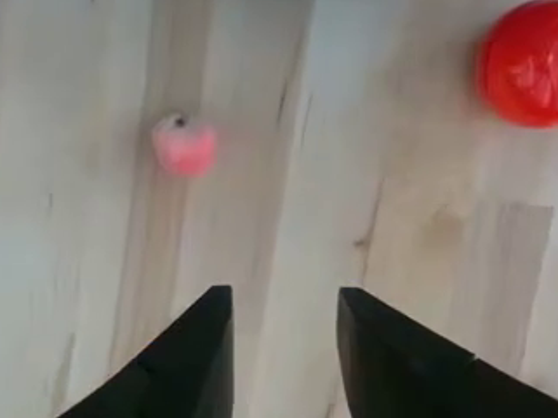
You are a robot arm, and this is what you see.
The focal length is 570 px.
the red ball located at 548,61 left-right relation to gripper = right
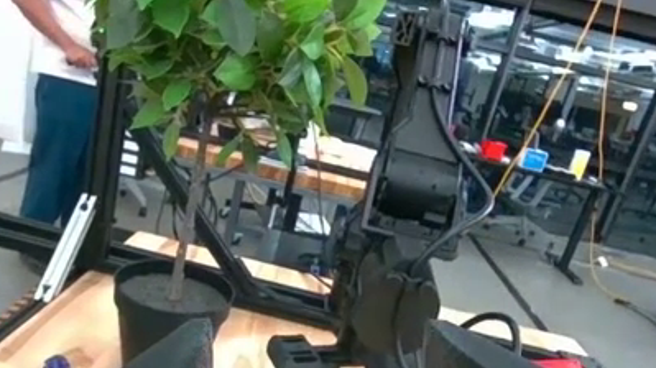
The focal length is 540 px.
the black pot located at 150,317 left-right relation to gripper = left
